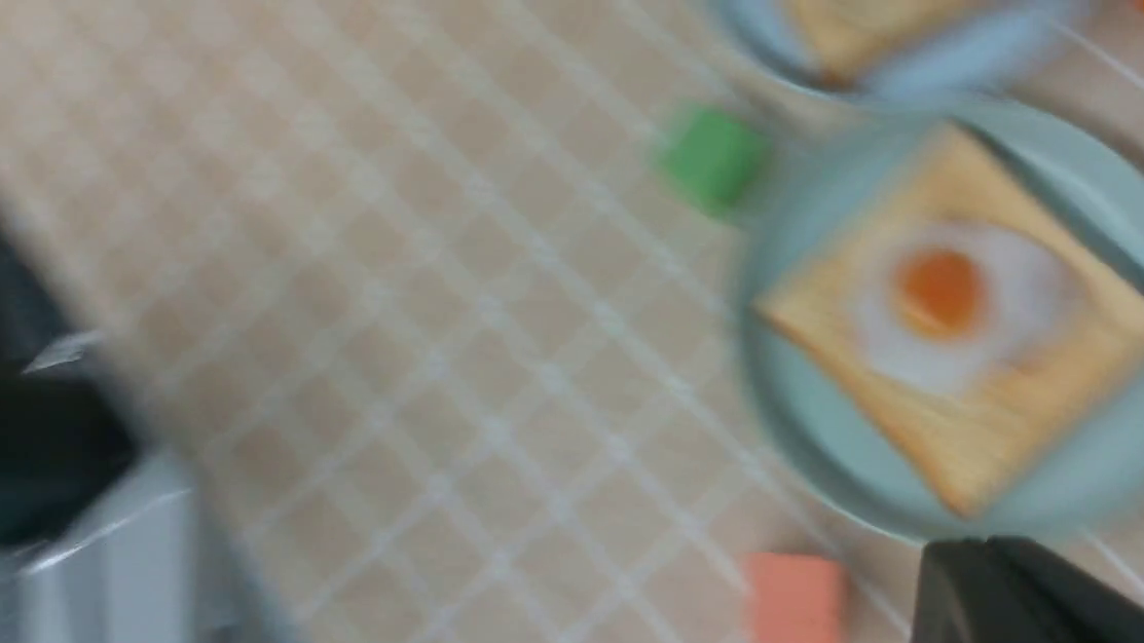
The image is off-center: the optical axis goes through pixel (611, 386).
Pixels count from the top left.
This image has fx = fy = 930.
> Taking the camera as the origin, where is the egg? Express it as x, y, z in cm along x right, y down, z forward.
[14.5, -3.6, 38.4]
